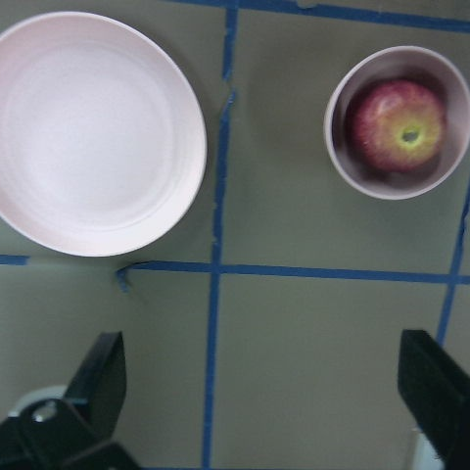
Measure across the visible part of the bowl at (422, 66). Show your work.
Real size ~ 12.0 cm
Edges: (344, 178), (455, 67)
Size in the image = sqrt((455 - 344)**2 + (178 - 67)**2) = 157 px
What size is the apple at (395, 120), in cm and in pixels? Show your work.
Real size ~ 7.2 cm
Edges: (373, 88), (425, 161)
Size in the image = sqrt((425 - 373)**2 + (161 - 88)**2) = 90 px
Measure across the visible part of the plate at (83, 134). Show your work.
Real size ~ 19.4 cm
Edges: (0, 216), (164, 52)
Size in the image = sqrt((164 - 0)**2 + (216 - 52)**2) = 232 px
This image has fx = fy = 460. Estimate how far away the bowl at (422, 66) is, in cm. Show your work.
Depth = focal length * real size / size in the image = 460 * 12.0 / 157 = 35.2 cm
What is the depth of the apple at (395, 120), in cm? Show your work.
Depth = focal length * real size / size in the image = 460 * 7.2 / 90 = 36.8 cm
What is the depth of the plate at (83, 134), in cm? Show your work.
Depth = focal length * real size / size in the image = 460 * 19.4 / 232 = 38.5 cm
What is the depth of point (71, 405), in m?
0.106
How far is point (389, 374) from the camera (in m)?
0.498
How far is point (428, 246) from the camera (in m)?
0.458
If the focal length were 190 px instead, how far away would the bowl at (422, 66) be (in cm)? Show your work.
Depth = focal length * real size / size in the image = 190 * 12.0 / 157 = 14.5 cm
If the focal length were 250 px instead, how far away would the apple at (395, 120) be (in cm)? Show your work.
Depth = focal length * real size / size in the image = 250 * 7.2 / 90 = 20.0 cm
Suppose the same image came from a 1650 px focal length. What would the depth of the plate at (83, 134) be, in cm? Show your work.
Depth = focal length * real size / size in the image = 1650 * 19.4 / 232 = 138.0 cm
